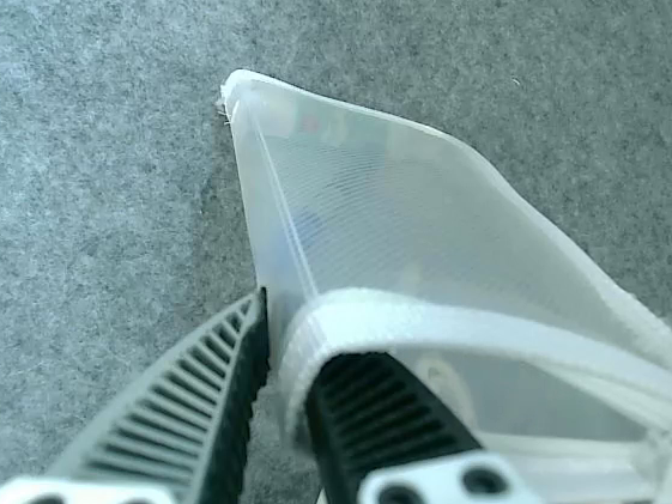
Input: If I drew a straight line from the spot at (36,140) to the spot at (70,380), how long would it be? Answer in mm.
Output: Straight line: 107 mm.
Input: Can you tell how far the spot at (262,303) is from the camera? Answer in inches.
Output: Somewhere near 5.6 in.
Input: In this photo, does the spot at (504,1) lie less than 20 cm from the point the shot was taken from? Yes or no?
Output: no
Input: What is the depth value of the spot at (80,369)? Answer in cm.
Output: It's roughly 24.3 cm from the lens.
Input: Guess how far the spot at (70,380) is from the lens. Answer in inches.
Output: 9.5 in from the camera.
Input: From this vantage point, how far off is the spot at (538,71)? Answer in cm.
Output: 29.5 cm or so.
